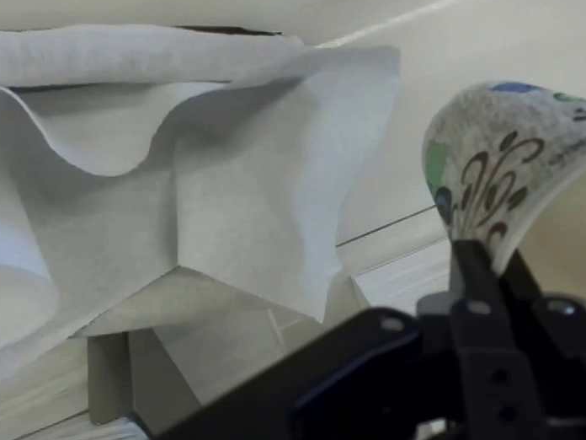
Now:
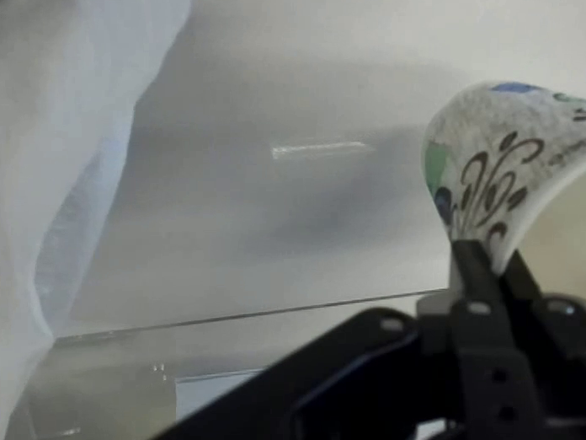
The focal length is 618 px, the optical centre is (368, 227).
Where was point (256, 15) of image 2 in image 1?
[359, 44]
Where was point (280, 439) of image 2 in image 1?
on the gripper
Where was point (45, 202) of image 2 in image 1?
[326, 204]
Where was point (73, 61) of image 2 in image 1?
[326, 135]
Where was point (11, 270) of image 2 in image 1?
[303, 239]
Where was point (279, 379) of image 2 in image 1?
on the gripper
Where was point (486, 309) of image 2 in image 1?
on the gripper
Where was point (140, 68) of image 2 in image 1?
[372, 138]
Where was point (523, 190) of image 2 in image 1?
moved
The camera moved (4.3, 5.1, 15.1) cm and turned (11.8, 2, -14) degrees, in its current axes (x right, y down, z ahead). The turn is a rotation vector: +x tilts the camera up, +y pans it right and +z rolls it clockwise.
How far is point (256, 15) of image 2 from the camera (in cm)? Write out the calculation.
Match in image 1: (359, 44)
Lens distortion: small
Corrected for the turn = (359, 44) rotated by (-11.8, -2, 14) degrees = (366, 176)
Parallax in y = 176 - 15 = 161 px
Pixels from centre = 176 - 227 = -51 px
Depth = (focal length * move down - pixels from centre * move ahead) / parallax = (618 * 5.1 - (-51) * 15.1) / 161 = (3151.8 - (-770.1)) / 161 = 3921.9 / 161 = 24.4 cm
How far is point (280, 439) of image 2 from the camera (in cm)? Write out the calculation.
Match in image 1: it moves with the camera, so can't triangulate
Estimated depth: about 9.1 cm
